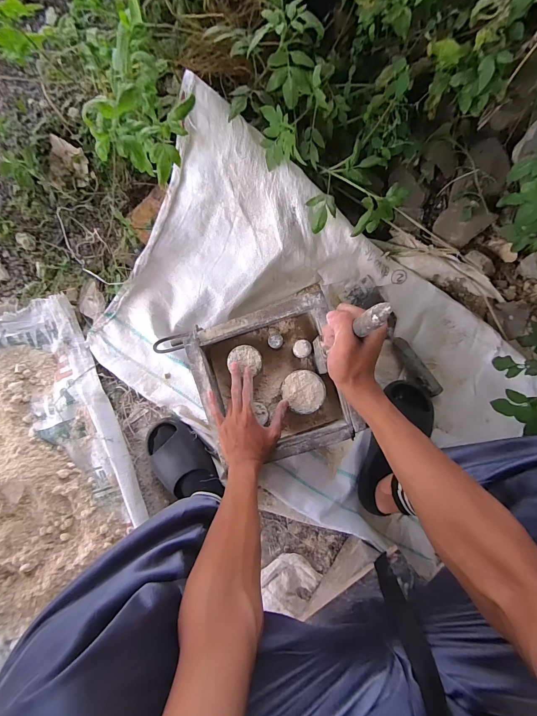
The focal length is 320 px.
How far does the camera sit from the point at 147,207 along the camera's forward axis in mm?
666

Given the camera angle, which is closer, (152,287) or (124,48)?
(124,48)

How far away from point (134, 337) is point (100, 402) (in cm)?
15.2

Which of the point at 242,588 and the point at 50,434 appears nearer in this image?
the point at 242,588

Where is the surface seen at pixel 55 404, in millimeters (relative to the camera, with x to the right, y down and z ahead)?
(-445, 97, 667)

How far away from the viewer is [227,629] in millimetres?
252

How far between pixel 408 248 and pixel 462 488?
498mm

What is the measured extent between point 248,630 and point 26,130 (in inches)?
37.85

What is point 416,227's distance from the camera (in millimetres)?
648

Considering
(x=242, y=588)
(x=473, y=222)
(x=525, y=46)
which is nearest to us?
(x=242, y=588)

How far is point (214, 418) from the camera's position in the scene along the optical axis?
538 mm

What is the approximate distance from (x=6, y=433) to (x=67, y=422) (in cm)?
13.5

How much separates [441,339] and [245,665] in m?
0.610

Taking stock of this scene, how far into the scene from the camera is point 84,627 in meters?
0.246

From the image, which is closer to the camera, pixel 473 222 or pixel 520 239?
pixel 520 239

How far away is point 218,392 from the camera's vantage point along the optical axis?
22.99 inches

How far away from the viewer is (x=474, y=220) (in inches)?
23.98

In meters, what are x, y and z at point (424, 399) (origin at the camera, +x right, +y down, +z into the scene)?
(0.296, 0.080, 0.616)

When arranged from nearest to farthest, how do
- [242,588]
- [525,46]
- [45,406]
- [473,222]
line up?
[242,588], [525,46], [473,222], [45,406]

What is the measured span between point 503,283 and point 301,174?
0.443m

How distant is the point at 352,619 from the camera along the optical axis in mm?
484

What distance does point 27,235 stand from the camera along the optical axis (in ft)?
2.290

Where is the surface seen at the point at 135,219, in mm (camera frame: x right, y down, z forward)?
(-269, -279, 663)
